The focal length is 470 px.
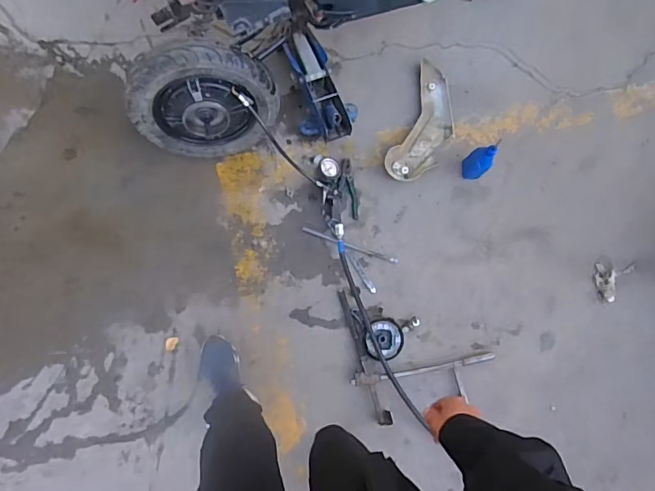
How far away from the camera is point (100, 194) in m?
1.41

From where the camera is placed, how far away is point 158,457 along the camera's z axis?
1329 mm

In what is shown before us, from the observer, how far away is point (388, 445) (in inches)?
52.16

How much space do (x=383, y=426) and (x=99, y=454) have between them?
806 mm

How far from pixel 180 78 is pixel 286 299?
2.181 ft

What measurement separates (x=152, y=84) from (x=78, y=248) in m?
0.56

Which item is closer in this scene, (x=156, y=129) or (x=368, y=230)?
(x=156, y=129)

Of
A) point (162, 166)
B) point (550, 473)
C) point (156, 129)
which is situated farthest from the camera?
point (162, 166)

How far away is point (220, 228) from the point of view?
1414mm

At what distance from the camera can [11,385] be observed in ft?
4.36

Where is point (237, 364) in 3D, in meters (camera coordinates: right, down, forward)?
(-0.256, 0.340, 1.344)

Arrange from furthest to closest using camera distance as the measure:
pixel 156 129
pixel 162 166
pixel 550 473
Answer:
pixel 162 166 > pixel 156 129 > pixel 550 473

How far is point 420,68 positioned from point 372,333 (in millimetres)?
835

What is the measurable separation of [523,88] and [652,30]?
47.6cm

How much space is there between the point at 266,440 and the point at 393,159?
87.4 centimetres

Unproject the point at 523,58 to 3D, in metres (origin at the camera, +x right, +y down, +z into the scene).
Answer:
(0.654, -0.626, 1.570)

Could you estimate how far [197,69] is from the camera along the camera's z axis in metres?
1.10

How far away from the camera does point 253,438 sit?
953mm

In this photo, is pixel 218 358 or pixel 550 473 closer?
pixel 550 473

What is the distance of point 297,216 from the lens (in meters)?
1.43

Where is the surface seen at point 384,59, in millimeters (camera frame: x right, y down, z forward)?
(181, -587, 1486)

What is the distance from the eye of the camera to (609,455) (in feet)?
4.58
